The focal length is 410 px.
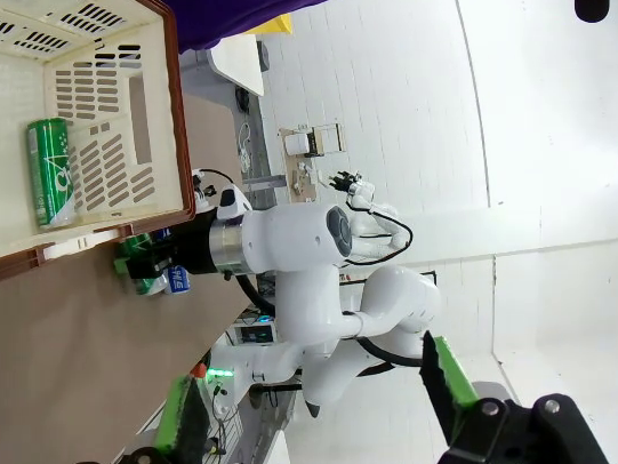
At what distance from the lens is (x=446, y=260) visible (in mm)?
4447

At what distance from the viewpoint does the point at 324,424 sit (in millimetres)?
3937

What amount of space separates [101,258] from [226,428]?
87.1 cm

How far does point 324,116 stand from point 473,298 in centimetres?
264.0

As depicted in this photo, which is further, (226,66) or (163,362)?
(226,66)

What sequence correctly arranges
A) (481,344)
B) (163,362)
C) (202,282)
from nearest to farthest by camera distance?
1. (163,362)
2. (202,282)
3. (481,344)

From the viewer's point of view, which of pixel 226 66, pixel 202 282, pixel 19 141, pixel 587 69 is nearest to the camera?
pixel 19 141

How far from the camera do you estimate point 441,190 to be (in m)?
4.311

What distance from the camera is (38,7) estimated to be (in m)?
0.303

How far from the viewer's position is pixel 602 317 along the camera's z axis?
4120mm

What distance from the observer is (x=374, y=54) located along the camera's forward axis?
4.135 m

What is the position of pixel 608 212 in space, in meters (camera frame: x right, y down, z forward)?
(3.454, -0.268, 3.907)

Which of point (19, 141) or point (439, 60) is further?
point (439, 60)

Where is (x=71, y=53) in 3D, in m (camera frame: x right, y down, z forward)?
(-0.304, -0.237, 0.442)

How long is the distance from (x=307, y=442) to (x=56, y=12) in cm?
409.7

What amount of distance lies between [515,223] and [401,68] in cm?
208.2

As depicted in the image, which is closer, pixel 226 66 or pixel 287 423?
pixel 226 66

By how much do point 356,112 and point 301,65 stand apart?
0.809 meters

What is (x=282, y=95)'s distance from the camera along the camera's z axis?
4.446 m

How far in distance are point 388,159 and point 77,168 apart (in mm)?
4117

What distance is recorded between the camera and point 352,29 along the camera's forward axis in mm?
4117

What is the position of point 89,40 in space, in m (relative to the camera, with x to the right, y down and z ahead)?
(-0.269, -0.243, 0.429)

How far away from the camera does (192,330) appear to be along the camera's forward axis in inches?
33.11
